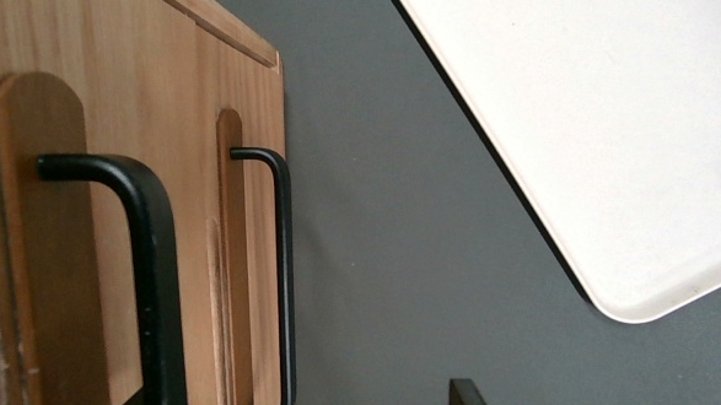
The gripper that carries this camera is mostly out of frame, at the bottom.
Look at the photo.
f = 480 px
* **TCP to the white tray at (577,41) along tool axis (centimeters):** 21.5
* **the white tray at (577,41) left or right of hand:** right
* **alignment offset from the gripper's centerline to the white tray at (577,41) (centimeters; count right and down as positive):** 18.9, -16.4
